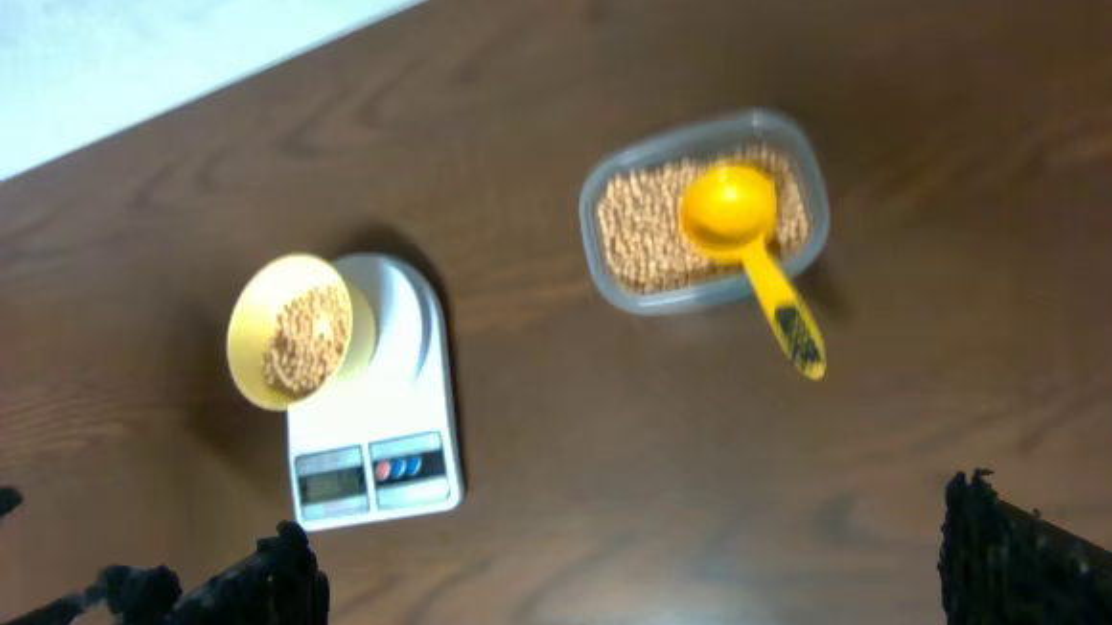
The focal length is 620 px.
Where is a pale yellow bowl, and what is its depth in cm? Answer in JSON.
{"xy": [292, 275], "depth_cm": 49.5}
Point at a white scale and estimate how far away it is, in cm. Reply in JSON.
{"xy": [372, 430], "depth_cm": 50.7}
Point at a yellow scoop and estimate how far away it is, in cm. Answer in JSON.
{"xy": [731, 196], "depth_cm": 41.6}
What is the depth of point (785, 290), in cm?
38.0
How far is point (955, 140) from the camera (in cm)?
44.8
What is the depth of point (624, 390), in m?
0.480
